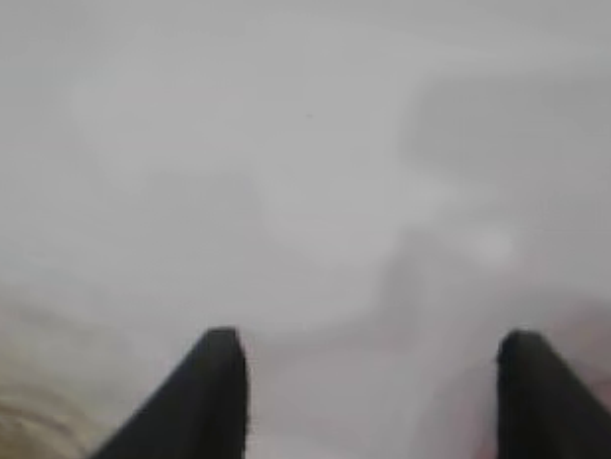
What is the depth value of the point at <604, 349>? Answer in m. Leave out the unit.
0.253
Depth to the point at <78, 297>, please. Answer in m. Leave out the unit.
0.295
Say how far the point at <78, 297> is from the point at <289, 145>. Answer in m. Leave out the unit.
0.075
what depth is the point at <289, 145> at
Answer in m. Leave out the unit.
0.278
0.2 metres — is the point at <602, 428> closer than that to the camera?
yes
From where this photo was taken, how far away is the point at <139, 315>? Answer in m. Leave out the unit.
0.289
